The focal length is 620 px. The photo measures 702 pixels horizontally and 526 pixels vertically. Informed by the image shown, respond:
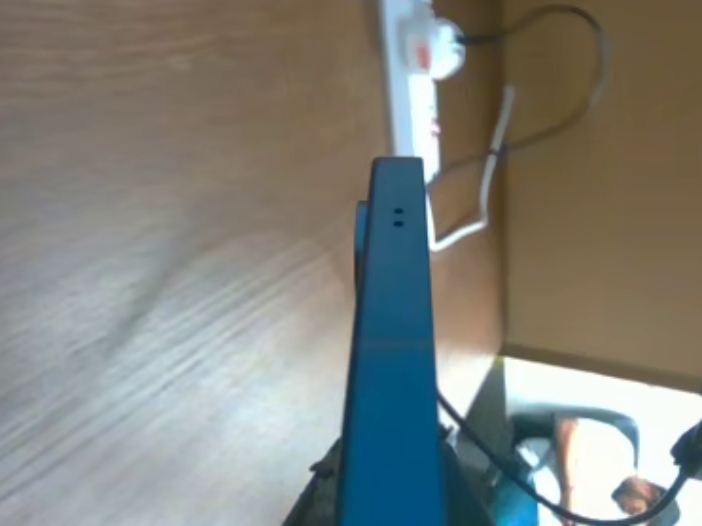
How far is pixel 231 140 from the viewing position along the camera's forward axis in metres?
0.38

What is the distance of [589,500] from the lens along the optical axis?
2.50 metres

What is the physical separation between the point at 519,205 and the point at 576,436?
1.88 meters

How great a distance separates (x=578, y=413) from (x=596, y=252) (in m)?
1.87

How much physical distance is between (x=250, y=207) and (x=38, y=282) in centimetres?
15.1

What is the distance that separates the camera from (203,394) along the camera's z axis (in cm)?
38.2

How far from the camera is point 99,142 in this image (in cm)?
30.1

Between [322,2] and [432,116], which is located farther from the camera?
[432,116]

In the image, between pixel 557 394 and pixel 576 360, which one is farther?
pixel 557 394

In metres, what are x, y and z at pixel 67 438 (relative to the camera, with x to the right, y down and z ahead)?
(-0.132, 0.082, 0.301)

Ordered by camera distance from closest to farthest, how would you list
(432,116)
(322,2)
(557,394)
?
(322,2) < (432,116) < (557,394)

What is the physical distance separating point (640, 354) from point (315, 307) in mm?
687

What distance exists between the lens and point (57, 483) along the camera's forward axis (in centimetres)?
29.9

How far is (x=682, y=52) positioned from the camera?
2.501 ft

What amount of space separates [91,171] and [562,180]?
2.495ft

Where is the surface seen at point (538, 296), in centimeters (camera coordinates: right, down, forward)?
(31.4, 5.5, 100.6)

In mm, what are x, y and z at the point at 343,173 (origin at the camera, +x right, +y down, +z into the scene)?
(-5, -74, 507)

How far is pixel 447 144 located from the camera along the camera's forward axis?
2.332 feet

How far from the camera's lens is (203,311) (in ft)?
1.23

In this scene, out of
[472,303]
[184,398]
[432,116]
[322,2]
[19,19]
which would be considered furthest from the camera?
[472,303]

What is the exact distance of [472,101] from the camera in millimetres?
774

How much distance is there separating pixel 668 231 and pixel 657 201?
49 mm
